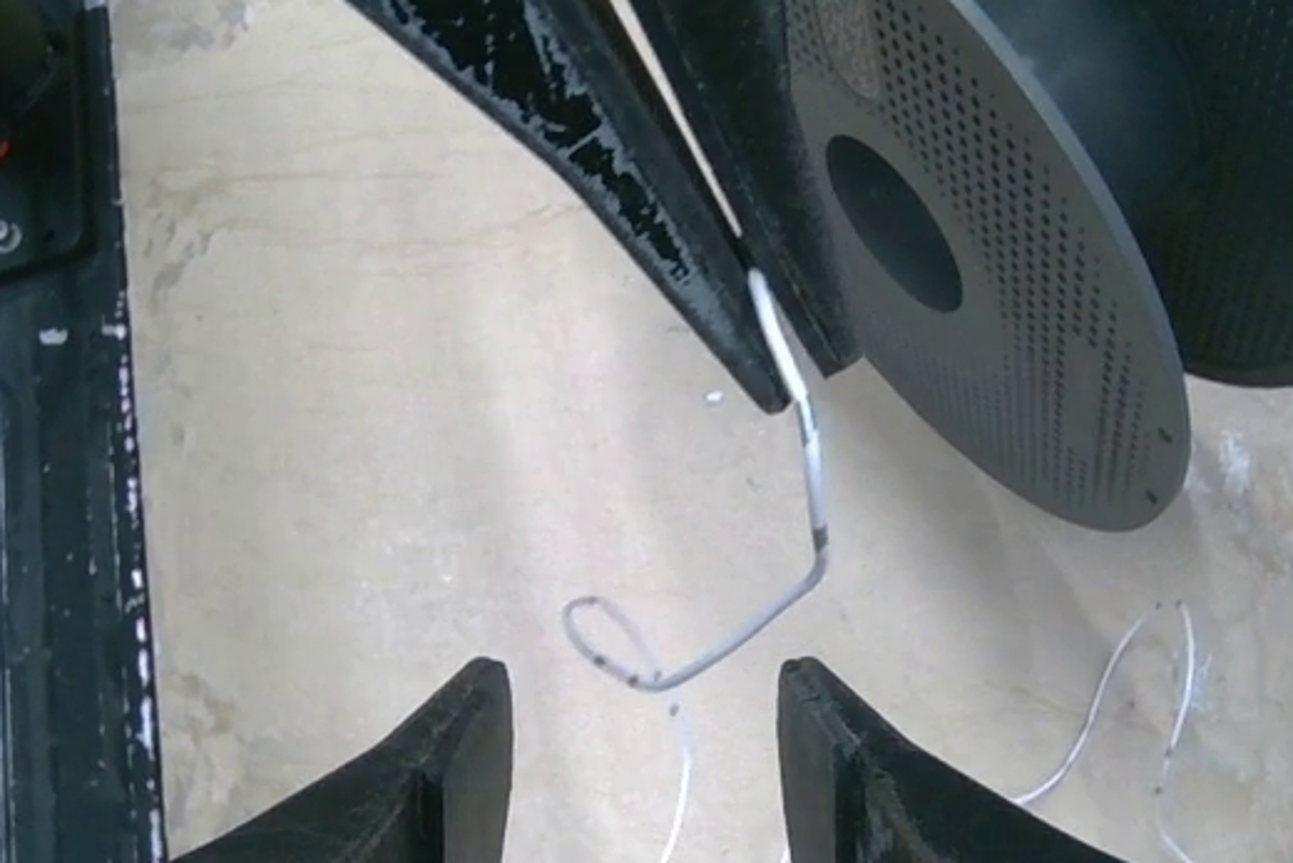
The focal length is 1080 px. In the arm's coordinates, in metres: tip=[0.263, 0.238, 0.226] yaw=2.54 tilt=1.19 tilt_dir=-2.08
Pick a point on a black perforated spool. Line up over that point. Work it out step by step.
Black perforated spool: pixel (1120, 128)
Going straight down, the gripper lands at: (795, 796)
Offset right in the picture ≈ 0.093 m
Offset up in the picture ≈ 0.140 m
Picture right, in the arm's axes = (cos(yaw), sin(yaw)) = (cos(2.54), sin(2.54)) = (-0.824, 0.566)
Picture up, in the arm's axes = (-sin(yaw), cos(yaw)) = (-0.566, -0.824)
Move = offset right · picture right + offset up · picture up = 0.093 · (-0.824, 0.566) + 0.140 · (-0.566, -0.824) = (-0.156, -0.063) m
Target = tip + move = (0.263, 0.238) + (-0.156, -0.063) = (0.107, 0.175) m
Length of the move = √((-0.156)² + (-0.063)²) = 0.168 m
Lined up before the move (within 0.02 m)? 0.168 ≥ 0.02, so no
